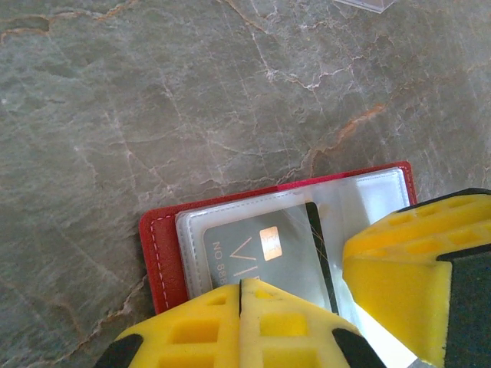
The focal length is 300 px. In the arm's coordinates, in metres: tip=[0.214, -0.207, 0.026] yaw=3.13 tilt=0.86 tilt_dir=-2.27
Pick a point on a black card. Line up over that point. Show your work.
Black card: pixel (275, 247)
Where the gripper would land: (217, 289)
Gap right in the image ≈ 0.017 m
Gap up in the image ≈ 0.014 m
Image right, in the arm's axes = (cos(yaw), sin(yaw)) = (cos(3.13), sin(3.13)) = (-1.000, 0.012)
Image up, in the arm's axes = (-sin(yaw), cos(yaw)) = (-0.012, -1.000)
Move = gap right · image right + gap up · image up = 0.017 · (-1.000, 0.012) + 0.014 · (-0.012, -1.000) = (-0.017, -0.014) m
New position = tip + move = (0.214, -0.207) + (-0.017, -0.014) = (0.197, -0.221) m
Distance to move = √((-0.017)² + (-0.014)²) = 0.022 m
Lined up to begin with (within 0.02 m)? 0.022 ≥ 0.02, so no
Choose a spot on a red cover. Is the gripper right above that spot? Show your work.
Red cover: pixel (157, 222)
Where the gripper would land: (217, 289)
Gap right in the image ≈ -0.025 m
Gap up in the image ≈ 0.023 m
Image right, in the arm's axes = (cos(yaw), sin(yaw)) = (cos(3.13), sin(3.13)) = (-1.000, 0.012)
Image up, in the arm's axes = (-sin(yaw), cos(yaw)) = (-0.012, -1.000)
Move = gap right · image right + gap up · image up = -0.025 · (-1.000, 0.012) + 0.023 · (-0.012, -1.000) = (0.025, -0.023) m
New position = tip + move = (0.214, -0.207) + (0.025, -0.023) = (0.239, -0.230) m
Distance to move = √(0.025² + (-0.023)²) = 0.034 m
Lined up (within 0.02 m)? 0.034 ≥ 0.02, so no
